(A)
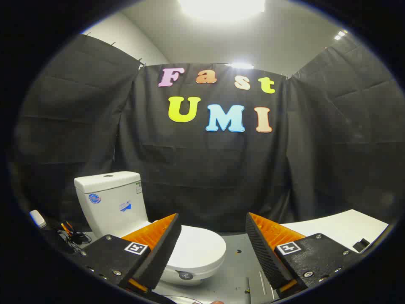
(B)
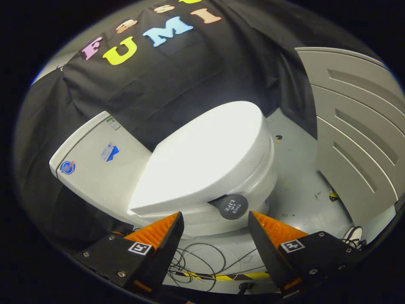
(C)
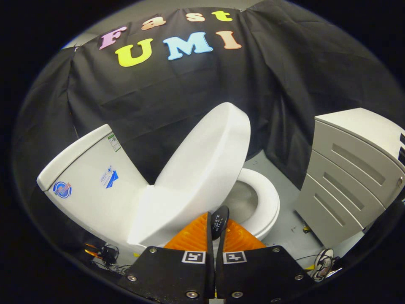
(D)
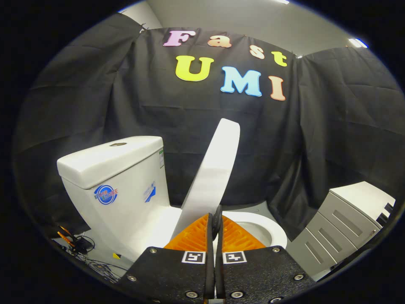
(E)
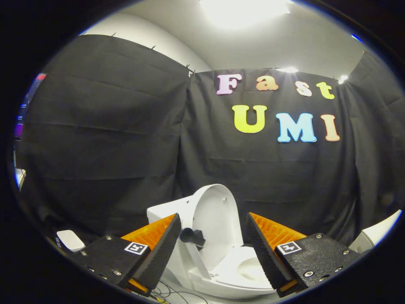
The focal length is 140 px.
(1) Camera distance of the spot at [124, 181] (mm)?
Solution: Around 816 millimetres.
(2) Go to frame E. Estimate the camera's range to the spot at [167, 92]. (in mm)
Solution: Looks like 1230 millimetres.
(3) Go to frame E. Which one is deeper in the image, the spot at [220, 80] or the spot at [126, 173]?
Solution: It's the spot at [220, 80].
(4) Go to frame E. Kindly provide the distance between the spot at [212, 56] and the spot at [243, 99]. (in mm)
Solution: The distance is about 1912 millimetres.
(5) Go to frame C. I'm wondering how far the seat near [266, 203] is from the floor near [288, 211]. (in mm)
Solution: It comes to 491 millimetres.
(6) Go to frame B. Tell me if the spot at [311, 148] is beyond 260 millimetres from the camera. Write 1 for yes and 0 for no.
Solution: 1
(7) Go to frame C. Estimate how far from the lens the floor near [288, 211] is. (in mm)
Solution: It's roughly 577 millimetres from the lens.
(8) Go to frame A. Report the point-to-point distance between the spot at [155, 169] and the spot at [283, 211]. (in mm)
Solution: I get 1210 millimetres.
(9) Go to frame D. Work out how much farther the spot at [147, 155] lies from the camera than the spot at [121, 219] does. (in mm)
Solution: About 118 millimetres.
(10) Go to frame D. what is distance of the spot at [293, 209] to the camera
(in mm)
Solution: About 918 millimetres.
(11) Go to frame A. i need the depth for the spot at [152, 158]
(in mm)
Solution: I'd say 1212 millimetres.
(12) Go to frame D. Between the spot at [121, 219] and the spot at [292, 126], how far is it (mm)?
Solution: roughly 1352 millimetres
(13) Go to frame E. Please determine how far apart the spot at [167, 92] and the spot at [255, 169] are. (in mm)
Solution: Estimated: 1169 millimetres.
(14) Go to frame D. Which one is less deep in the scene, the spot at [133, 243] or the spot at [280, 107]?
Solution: The spot at [133, 243] is nearer.
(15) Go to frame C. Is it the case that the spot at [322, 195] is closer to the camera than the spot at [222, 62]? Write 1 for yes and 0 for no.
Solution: 1
